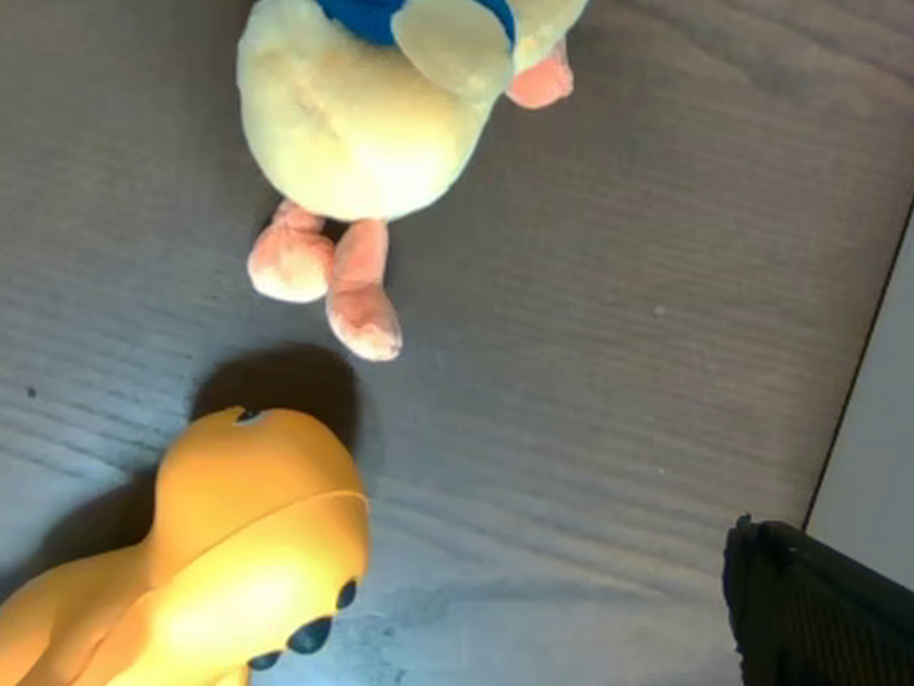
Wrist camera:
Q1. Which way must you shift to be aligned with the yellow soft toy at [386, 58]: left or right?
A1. Right

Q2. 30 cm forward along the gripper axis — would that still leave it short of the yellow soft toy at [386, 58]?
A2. No

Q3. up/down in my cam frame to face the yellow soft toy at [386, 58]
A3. Up

